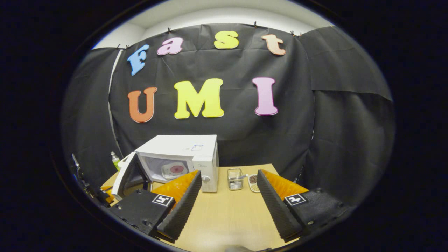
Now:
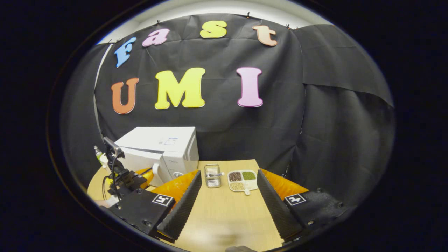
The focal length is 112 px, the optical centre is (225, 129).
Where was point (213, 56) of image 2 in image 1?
[228, 67]
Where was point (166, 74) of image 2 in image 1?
[185, 84]
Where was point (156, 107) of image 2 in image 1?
[176, 116]
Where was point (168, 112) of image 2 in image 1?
[188, 122]
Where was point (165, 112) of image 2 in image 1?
[185, 121]
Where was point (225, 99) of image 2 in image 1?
[243, 108]
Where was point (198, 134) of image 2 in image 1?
[219, 142]
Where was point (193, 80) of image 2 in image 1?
[211, 91]
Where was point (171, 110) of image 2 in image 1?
[191, 119]
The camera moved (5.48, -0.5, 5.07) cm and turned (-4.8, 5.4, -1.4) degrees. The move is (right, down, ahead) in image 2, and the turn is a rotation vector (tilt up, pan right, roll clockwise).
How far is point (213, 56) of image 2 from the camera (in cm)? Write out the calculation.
Same point in image 1: (228, 67)
Lens distortion: too large to triangulate
Depth ≈ 57.0 cm
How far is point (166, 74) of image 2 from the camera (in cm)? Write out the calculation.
Same point in image 1: (185, 84)
Lens distortion: too large to triangulate
Depth ≈ 58.5 cm
